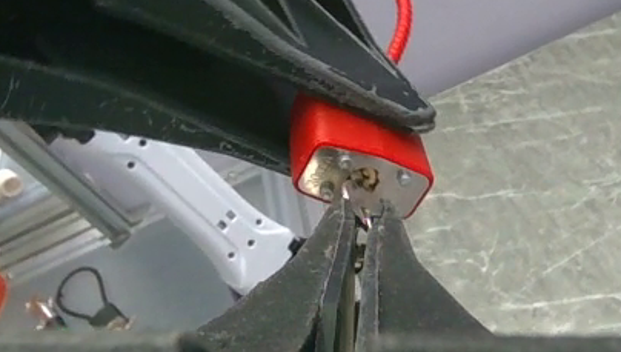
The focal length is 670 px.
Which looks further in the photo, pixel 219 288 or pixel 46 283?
pixel 46 283

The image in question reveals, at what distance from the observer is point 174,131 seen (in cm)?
17.8

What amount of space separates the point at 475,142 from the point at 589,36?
206 mm

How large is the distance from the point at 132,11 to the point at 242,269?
1.366 feet

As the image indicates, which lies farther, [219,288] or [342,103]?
[219,288]

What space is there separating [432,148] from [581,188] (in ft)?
0.615

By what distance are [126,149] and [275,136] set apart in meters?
0.350

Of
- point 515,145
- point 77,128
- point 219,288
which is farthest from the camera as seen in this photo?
point 219,288

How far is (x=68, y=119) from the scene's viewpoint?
17.7 cm

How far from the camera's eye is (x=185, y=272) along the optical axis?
833mm

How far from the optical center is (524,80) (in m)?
0.791

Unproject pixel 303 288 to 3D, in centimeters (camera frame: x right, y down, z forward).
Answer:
(-0.1, 1.5, 9.4)

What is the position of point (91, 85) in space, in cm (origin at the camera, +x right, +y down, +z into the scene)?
(-5.3, -2.3, 17.0)

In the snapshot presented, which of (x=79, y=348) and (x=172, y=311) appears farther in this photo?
(x=172, y=311)

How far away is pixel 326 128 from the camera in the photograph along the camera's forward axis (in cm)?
16.0

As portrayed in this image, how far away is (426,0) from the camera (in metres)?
0.776

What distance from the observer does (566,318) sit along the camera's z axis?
598 millimetres

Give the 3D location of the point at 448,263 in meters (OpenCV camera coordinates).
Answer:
(0.144, 0.090, 0.688)

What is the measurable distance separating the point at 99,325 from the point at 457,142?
1.540ft

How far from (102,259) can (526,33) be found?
626 mm

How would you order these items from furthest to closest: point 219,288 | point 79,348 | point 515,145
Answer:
point 219,288 > point 515,145 > point 79,348

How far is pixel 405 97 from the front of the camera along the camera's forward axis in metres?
0.169

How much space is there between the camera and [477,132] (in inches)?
30.56
